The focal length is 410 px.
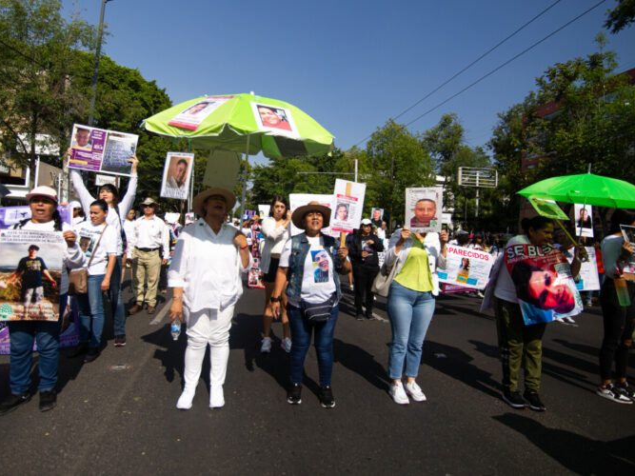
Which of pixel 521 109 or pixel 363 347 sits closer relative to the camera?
pixel 363 347

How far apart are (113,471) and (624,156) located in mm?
18741

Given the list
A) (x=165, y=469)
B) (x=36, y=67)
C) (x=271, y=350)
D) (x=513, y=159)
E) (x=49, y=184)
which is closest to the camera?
(x=165, y=469)

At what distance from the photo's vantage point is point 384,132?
29.6 meters

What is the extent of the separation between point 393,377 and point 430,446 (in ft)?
3.03

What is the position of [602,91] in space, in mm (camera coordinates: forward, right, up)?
(17286, 11883, 6100)

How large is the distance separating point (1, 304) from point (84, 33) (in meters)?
15.3

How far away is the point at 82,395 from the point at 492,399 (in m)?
3.98

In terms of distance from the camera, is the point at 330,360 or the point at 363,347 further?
the point at 363,347

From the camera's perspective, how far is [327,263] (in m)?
3.91

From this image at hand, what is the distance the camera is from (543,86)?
21.6m

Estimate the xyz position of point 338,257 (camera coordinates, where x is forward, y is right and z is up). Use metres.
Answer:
(4.08, 0.21, -0.19)

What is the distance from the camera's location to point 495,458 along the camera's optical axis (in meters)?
3.04

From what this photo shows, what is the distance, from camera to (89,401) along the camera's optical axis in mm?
3705

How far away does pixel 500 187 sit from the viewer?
34.1 metres

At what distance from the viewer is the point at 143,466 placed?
2.73 meters

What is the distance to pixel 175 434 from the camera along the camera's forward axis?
3.19 m

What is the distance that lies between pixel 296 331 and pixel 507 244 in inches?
90.6

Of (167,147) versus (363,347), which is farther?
(167,147)

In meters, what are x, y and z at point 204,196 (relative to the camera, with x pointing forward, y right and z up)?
(3.78, -1.04, 0.38)

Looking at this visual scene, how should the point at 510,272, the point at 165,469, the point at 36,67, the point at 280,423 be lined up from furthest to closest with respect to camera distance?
the point at 36,67
the point at 510,272
the point at 280,423
the point at 165,469

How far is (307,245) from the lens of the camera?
154 inches

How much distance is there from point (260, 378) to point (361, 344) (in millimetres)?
2068
